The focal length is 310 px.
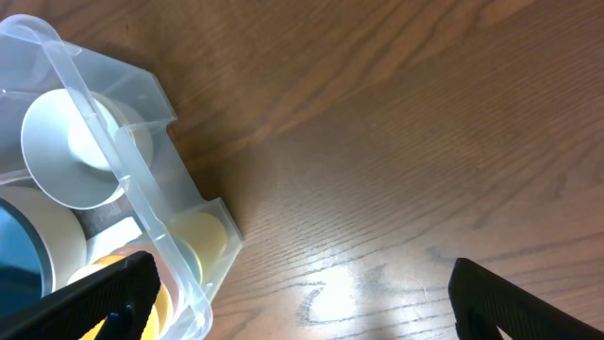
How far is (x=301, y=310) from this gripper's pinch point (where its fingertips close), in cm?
30.3

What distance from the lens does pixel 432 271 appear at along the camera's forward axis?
0.329 meters

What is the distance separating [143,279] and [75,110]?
1.042 ft

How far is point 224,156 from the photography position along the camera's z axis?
348mm

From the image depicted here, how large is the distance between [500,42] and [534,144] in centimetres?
10.1

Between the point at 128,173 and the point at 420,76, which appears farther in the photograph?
the point at 420,76

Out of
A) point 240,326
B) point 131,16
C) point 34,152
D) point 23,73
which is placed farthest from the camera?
point 240,326

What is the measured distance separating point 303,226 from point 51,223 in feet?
0.915

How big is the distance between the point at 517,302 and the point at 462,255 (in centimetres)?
29.0

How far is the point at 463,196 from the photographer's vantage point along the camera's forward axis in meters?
0.309

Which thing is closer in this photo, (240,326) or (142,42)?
(142,42)

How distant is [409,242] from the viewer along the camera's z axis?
12.90 inches

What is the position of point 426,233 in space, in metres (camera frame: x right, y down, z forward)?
(0.134, 0.069, 0.323)

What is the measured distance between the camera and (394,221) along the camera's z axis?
12.86 inches

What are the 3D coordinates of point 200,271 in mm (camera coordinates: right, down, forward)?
(-79, 82, 244)

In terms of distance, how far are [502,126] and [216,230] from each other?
0.299 m

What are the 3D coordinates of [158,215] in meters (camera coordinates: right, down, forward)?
(-0.104, 0.035, 0.226)

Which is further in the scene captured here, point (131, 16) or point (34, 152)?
point (131, 16)

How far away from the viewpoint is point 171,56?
33.8 cm

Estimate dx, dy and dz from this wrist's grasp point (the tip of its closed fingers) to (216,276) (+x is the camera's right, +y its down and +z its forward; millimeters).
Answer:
(-76, 64, 187)

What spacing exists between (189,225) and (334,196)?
150mm

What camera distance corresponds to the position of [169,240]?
22.4cm

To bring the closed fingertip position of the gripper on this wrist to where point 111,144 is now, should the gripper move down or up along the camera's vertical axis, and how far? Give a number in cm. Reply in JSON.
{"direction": "up", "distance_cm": 5.2}

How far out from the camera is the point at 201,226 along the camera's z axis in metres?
0.293

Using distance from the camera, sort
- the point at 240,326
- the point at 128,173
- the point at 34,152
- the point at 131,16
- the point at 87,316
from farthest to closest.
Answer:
the point at 240,326 > the point at 131,16 > the point at 34,152 > the point at 128,173 > the point at 87,316

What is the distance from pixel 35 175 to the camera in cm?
30.9

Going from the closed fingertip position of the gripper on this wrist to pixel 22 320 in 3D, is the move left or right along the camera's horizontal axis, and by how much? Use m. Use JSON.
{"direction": "left", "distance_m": 0.057}
